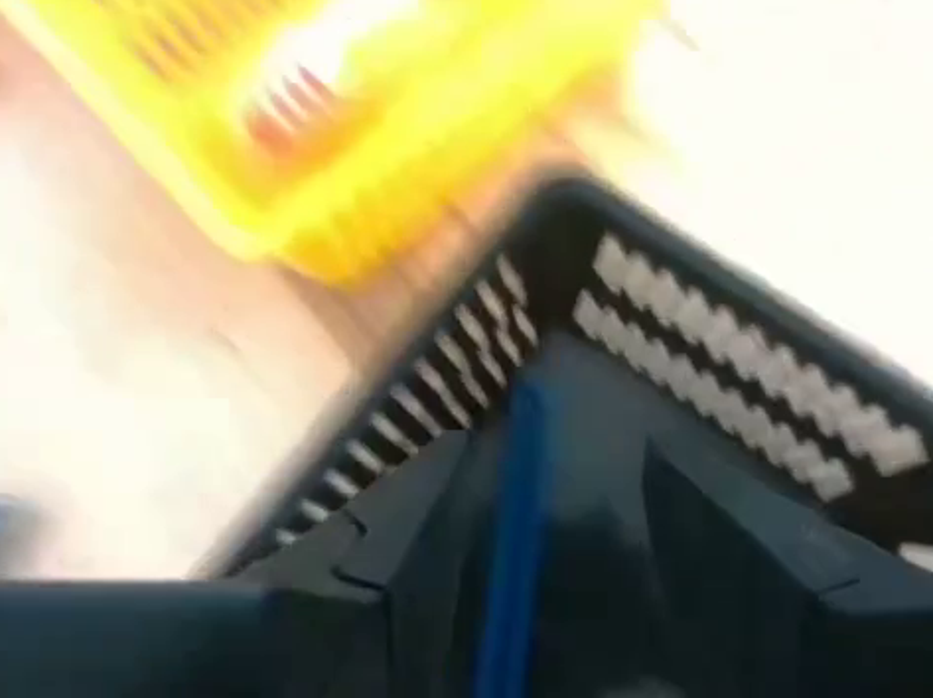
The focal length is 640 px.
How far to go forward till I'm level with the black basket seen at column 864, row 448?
2.3 centimeters
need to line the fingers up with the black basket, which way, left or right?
right
